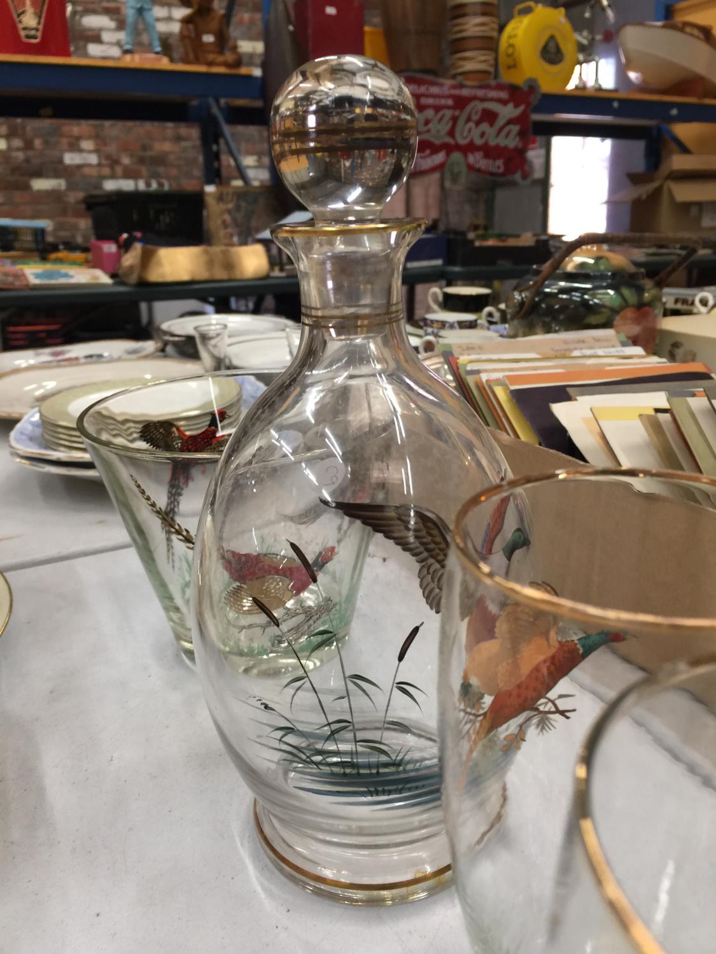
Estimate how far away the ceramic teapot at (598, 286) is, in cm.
74.6
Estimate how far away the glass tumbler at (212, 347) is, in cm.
76.9
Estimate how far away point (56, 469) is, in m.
0.550
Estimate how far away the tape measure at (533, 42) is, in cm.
202.9
